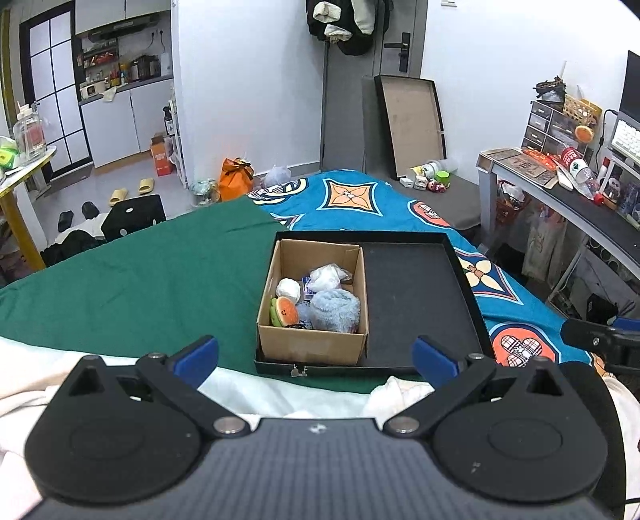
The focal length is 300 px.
[request] Range to the white ball at x=289, y=288 (cm)? Roughly is fine.
[reply] approx. 47cm
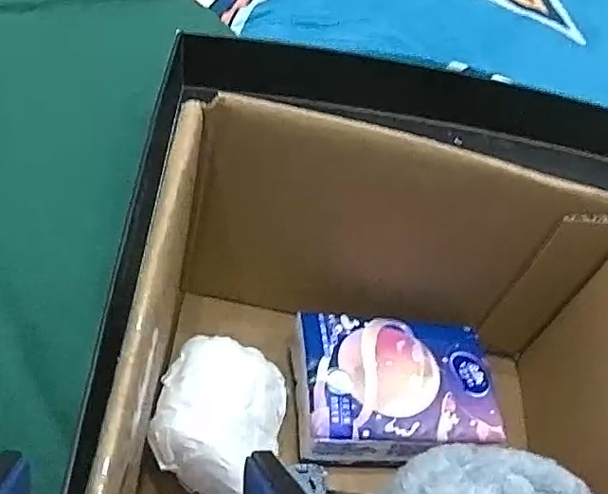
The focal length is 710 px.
[request] Range to the tissue pack at x=393, y=388 (cm)? Roughly is fine.
[reply] approx. 21cm
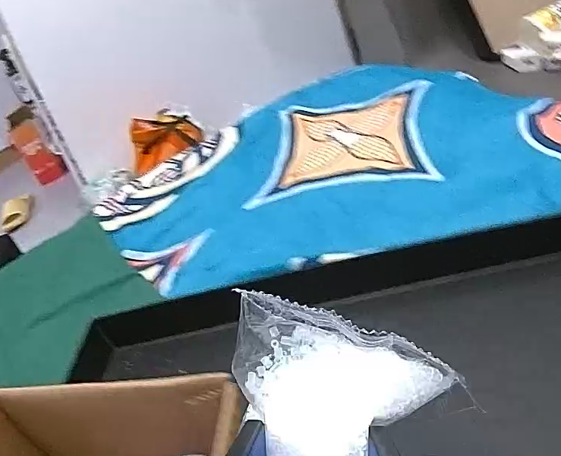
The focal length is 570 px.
[request] Range to the surface at x=196, y=198 (cm)? Roughly is fine.
[reply] approx. 53cm
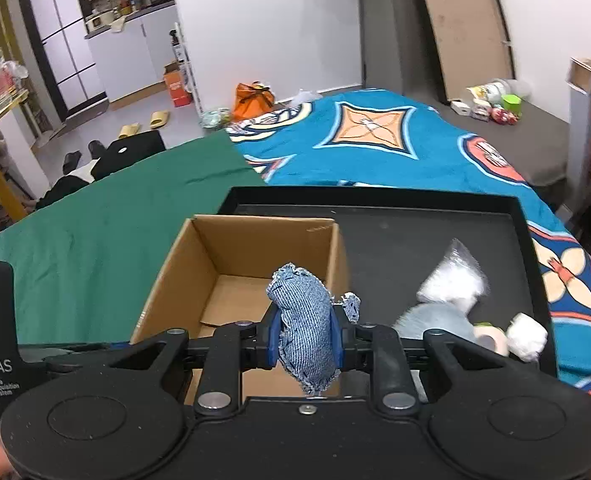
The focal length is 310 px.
[request] Range to the frayed blue denim pouch at x=305, y=327 (cm)? Roughly is fine.
[reply] approx. 11cm
